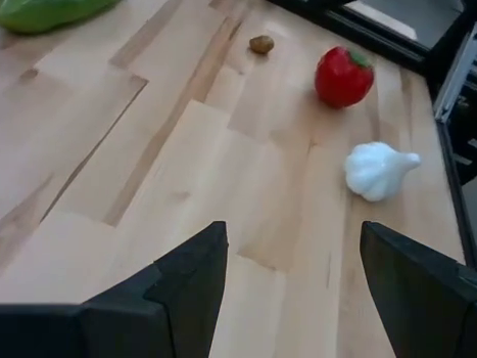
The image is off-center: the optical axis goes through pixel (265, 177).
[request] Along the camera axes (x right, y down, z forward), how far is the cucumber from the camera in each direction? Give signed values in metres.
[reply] (-0.207, -0.145, 0.288)
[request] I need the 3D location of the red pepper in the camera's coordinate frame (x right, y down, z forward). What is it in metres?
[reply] (0.089, -0.116, 0.366)
